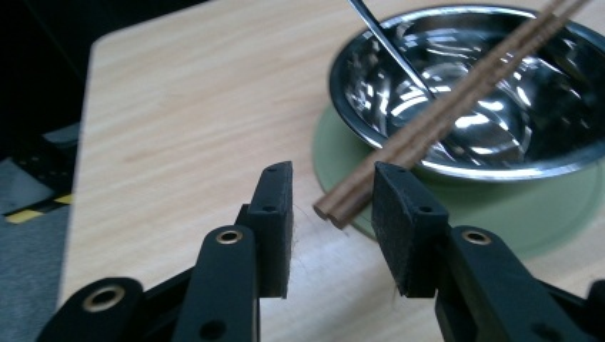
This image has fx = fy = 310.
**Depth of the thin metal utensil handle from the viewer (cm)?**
18.4

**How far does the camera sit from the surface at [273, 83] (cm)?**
25.6

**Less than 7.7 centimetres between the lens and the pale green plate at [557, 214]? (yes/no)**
No.

